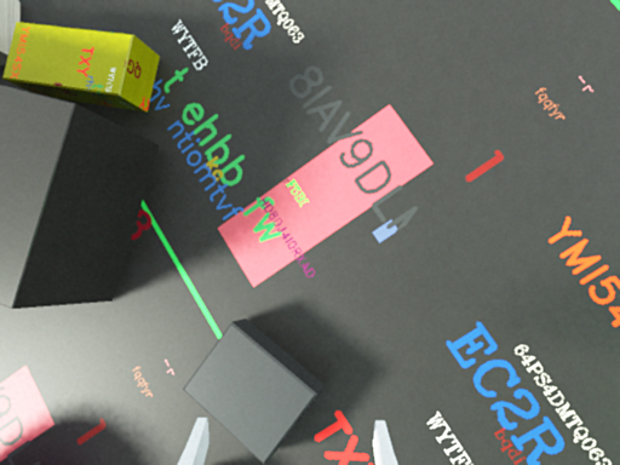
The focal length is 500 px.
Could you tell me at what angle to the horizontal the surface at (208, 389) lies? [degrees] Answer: 0
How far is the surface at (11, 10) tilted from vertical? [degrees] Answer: 0
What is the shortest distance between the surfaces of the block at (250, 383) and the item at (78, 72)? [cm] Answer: 12.0
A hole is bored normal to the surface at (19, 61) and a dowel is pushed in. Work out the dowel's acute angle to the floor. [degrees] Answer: 90
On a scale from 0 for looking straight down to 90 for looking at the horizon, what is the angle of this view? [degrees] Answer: 14
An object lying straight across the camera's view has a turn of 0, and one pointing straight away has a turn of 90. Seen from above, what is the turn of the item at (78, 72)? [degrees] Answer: 12
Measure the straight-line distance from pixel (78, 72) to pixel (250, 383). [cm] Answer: 17.1
